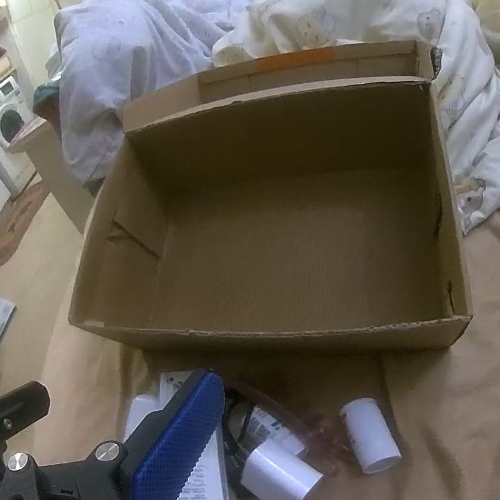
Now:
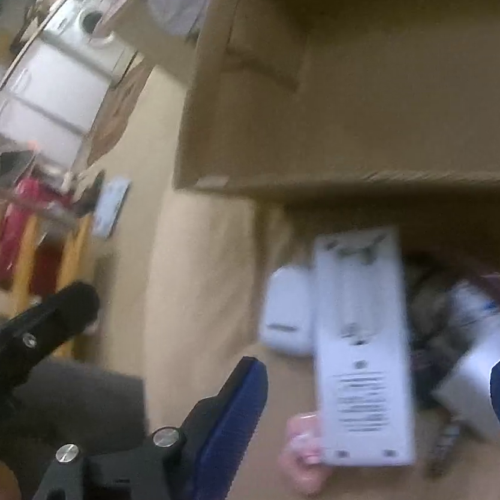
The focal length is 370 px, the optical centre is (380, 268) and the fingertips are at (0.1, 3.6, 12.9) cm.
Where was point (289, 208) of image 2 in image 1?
[146, 351]
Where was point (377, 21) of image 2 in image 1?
[225, 206]
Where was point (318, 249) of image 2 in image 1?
[162, 382]
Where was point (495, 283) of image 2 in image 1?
[282, 408]
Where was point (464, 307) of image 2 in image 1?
[259, 424]
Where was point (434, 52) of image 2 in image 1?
[260, 235]
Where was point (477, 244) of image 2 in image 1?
[272, 383]
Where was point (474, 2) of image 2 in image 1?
[296, 194]
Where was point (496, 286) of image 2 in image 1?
[282, 411]
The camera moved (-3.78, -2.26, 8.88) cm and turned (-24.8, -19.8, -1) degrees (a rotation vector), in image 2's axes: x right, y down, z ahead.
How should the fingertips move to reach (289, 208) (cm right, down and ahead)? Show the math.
Match in image 1: (146, 351)
Lens distortion: too large to triangulate
Depth ≈ 25.7 cm
Right of the camera ≈ -6.5 cm
Down from the camera ≈ -4.3 cm
From the fingertips = (right, down, depth) − fingertips = (-6.5, -4.3, 25.7) − (0.1, 3.6, 12.9) = (-6.6, -7.9, 12.8) cm
Between the fingers? no
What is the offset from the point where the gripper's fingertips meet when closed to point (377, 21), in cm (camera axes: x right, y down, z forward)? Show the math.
Match in image 1: (225, 206)
Lens distortion: too large to triangulate
Depth ≈ 23.9 cm
Right of the camera ≈ -0.2 cm
Down from the camera ≈ -19.0 cm
From the fingertips = (right, down, depth) − fingertips = (-0.2, -19.0, 23.9) − (0.1, 3.6, 12.9) = (-0.3, -22.6, 11.0) cm
Between the fingers? no
